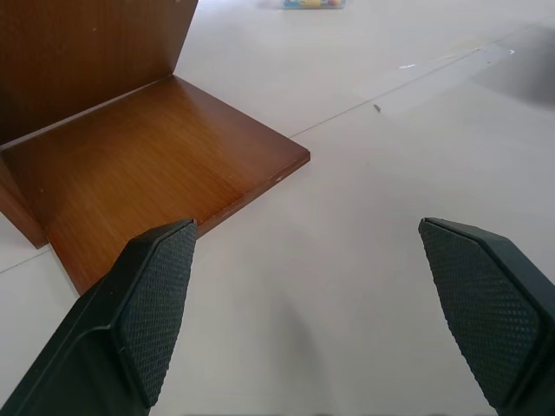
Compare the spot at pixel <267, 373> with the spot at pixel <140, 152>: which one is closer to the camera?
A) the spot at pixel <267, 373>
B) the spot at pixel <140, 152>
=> A
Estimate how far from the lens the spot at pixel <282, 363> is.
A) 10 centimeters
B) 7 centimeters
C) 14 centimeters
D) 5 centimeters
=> C
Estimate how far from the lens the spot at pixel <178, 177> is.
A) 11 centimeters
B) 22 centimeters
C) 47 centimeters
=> B
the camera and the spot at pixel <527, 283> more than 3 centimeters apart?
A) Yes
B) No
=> A
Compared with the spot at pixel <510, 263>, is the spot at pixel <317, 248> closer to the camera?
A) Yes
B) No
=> B
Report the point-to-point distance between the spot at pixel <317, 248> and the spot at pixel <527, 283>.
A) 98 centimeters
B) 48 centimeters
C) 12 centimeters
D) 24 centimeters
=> C
